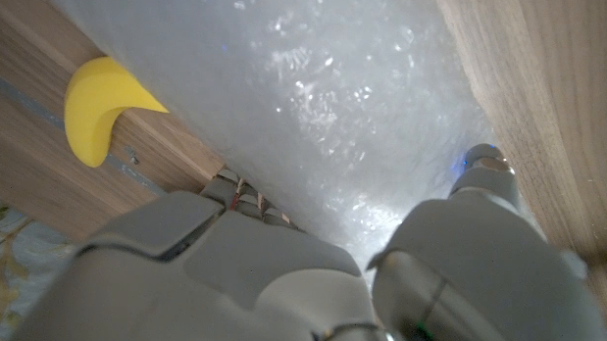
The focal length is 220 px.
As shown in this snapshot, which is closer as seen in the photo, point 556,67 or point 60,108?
point 556,67

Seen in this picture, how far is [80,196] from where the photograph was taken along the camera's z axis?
312mm

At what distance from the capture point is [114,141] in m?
0.242

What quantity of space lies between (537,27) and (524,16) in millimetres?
12

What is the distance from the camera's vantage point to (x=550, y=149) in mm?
179

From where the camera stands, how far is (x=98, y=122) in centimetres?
19.8

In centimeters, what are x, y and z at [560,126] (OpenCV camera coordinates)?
(19.8, -3.1, 16.9)

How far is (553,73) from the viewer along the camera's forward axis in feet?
0.495

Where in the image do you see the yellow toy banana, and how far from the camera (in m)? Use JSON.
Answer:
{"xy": [92, 113], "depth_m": 0.188}

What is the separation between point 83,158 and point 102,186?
0.084 meters

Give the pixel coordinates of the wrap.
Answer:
(349, 101)

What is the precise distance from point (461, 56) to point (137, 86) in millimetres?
245

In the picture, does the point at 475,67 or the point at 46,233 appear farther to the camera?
the point at 46,233

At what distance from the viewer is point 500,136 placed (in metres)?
0.179

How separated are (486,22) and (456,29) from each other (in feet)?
0.056

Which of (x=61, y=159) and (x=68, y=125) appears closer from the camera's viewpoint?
(x=68, y=125)

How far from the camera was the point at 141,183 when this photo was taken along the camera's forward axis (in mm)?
276

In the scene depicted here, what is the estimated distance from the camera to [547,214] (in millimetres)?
213

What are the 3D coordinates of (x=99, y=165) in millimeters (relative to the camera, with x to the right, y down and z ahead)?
(-229, -5, 245)
